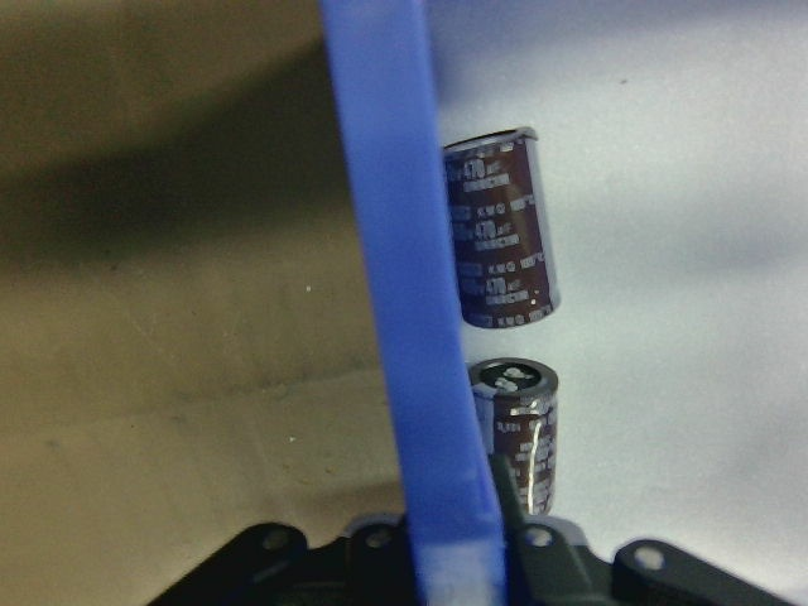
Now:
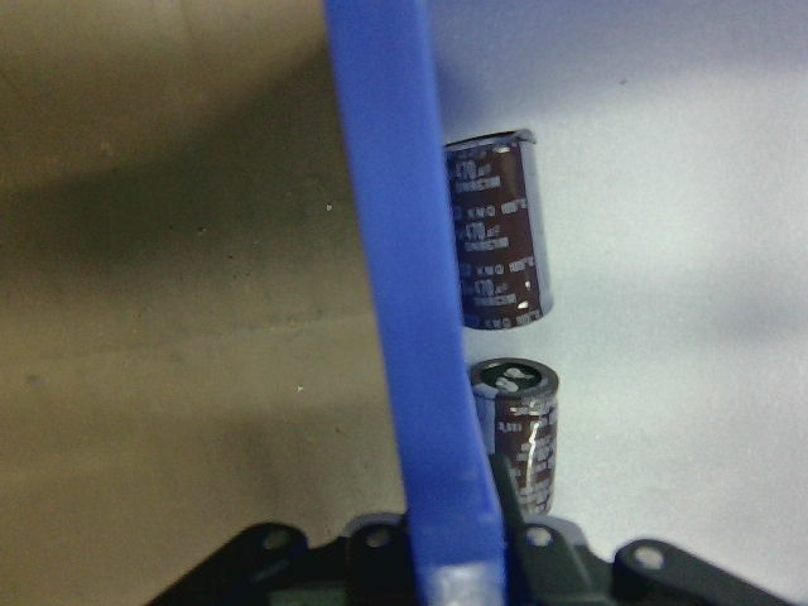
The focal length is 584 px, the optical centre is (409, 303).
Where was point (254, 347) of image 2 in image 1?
[248, 407]
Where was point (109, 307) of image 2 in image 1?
[115, 380]
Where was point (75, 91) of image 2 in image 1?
[69, 199]
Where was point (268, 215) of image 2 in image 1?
[253, 296]
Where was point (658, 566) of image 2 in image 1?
on the gripper
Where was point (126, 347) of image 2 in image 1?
[134, 413]
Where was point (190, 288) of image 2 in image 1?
[187, 361]
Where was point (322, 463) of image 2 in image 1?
[315, 499]
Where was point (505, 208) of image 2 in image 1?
moved
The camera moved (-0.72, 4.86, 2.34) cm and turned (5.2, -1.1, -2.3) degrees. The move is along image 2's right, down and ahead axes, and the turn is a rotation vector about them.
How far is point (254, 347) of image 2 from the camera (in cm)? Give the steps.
In image 1: (248, 407)
Lens distortion: small
Without the rotation = (248, 407) rotated by (-5.2, 1.1, 2.3) degrees = (252, 456)
Parallax in y = 456 − 347 = 109 px
Pixels from centre = 456 − 303 = 153 px
Depth = (focal length × move down − pixels from centre × move ahead) ÷ parallax = (584 × 4.86 − 153 × 2.34) ÷ 109 = (2838.24 − 358.02) ÷ 109 = 2480.22 ÷ 109 = 22.8 cm
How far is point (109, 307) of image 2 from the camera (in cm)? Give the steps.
In image 1: (115, 380)
Lens distortion: small
Without the rotation = (115, 380) rotated by (-5.2, 1.1, 2.3) degrees = (121, 422)
Parallax in y = 422 − 307 = 115 px
Pixels from centre = 422 − 303 = 119 px
Depth = (focal length × move down − pixels from centre × move ahead) ÷ parallax = (584 × 4.86 − 119 × 2.34) ÷ 115 = (2838.24 − 278.46) ÷ 115 = 2559.78 ÷ 115 = 22.3 cm
